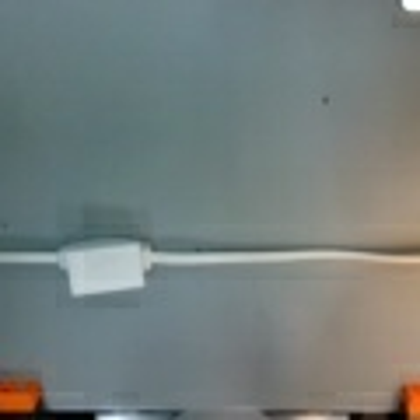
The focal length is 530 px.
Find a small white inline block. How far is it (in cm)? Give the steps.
Pixel: (103, 267)
Edge pixels: (68, 270), (148, 261)
Span in pixels = √((148 - 68)² + (270 - 261)²) = 81 px
Physical span ≈ 4.8 cm
Depth = focal length · physical span / span in pixels = 530 · 4.8 / 81 = 31.4 cm
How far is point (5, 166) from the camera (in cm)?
32.7
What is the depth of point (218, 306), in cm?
36.0
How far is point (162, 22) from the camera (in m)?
0.298
